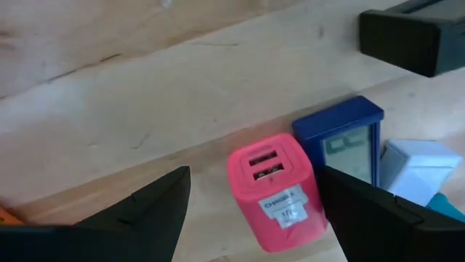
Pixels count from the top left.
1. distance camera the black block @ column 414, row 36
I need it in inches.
2.6 inches
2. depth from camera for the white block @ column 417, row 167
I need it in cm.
11.3 centimetres
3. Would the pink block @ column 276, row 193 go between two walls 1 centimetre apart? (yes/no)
No
